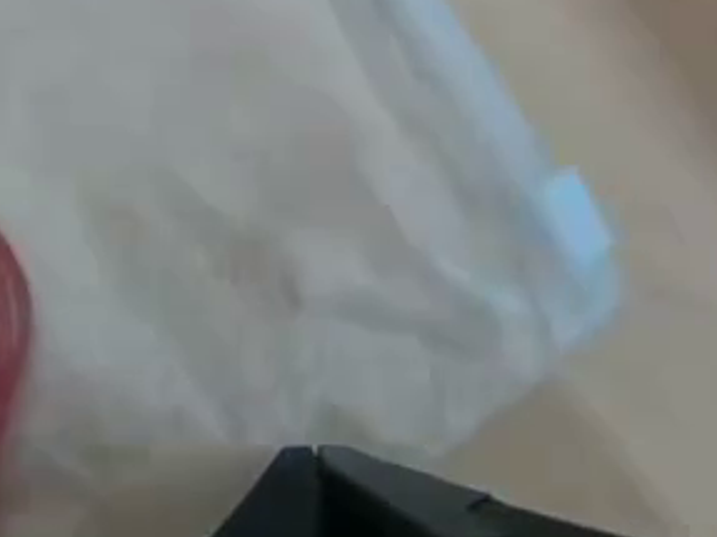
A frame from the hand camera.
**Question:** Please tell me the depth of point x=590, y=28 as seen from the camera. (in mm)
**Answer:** 157

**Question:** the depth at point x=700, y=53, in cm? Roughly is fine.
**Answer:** 17

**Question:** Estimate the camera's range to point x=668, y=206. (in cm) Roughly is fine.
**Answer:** 15

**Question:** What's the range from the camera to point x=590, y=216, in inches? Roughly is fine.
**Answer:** 6

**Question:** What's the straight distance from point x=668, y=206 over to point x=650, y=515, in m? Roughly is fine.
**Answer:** 0.05

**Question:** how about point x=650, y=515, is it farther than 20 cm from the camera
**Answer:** no

